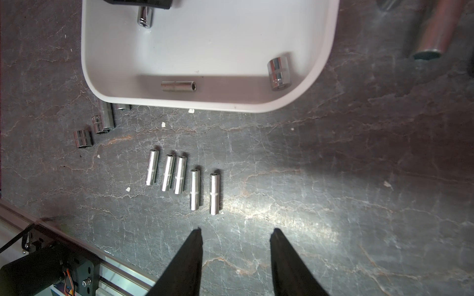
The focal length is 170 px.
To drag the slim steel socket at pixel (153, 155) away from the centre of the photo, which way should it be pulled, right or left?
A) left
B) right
A)
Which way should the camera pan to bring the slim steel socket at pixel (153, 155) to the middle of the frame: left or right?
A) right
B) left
B)
